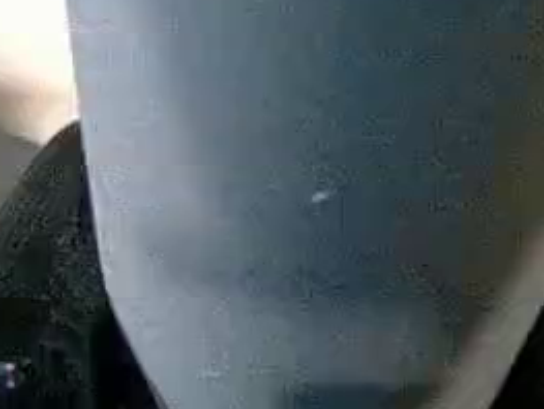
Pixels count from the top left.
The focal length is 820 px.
less depth (the spot at x=257, y=366 vs the spot at x=464, y=3): spot at x=464, y=3
the spot at x=482, y=104 camera distance (millimeters): 51
distant one of the tube at x=394, y=19, the spot at x=290, y=387: spot at x=290, y=387
spatial distance the spot at x=336, y=168 to the tube at x=394, y=19 (millimeters): 11
